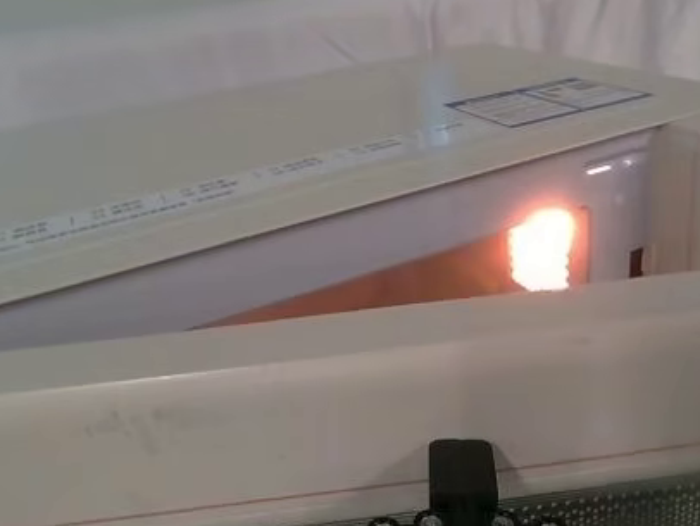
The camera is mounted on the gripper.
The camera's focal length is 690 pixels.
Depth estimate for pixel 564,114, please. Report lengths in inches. ~12.8 inches
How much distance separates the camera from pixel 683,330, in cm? ~16.5 centimetres
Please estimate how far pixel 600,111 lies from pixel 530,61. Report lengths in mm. ~155 millimetres
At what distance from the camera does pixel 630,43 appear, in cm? ~67.3 centimetres
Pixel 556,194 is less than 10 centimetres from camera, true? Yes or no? no
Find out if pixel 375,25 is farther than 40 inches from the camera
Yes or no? no
